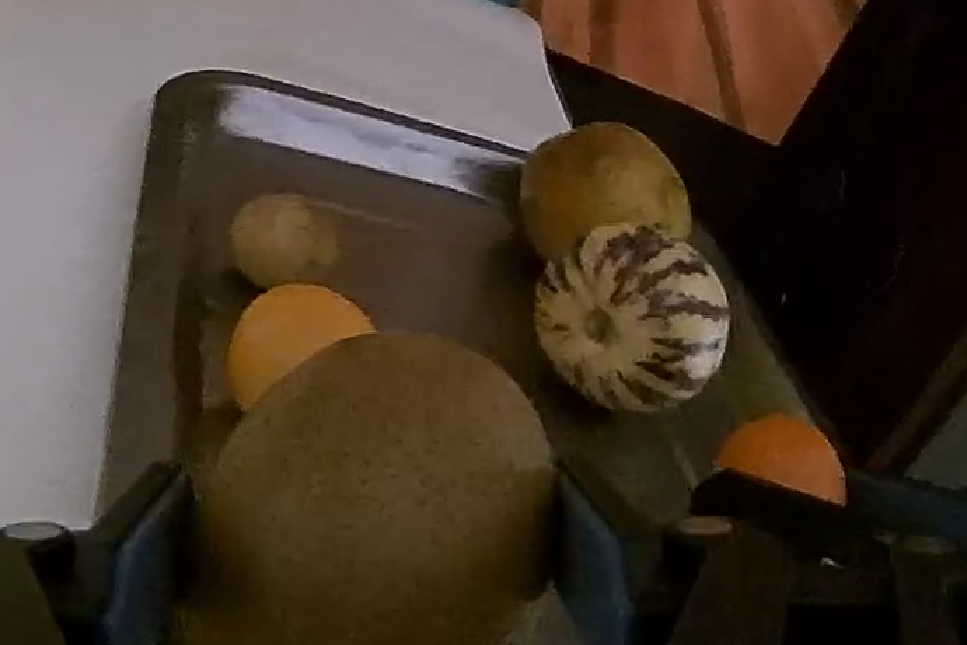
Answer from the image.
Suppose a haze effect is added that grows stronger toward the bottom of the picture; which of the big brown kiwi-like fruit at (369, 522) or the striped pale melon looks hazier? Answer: the big brown kiwi-like fruit
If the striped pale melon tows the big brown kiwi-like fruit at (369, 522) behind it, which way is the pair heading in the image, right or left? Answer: right
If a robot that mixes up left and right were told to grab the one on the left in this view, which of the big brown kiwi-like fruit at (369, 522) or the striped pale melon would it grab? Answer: the striped pale melon
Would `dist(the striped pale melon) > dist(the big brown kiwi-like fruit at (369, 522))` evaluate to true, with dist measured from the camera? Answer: yes
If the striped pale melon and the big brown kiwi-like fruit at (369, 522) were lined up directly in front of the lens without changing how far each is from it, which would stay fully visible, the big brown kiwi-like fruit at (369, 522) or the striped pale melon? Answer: the big brown kiwi-like fruit
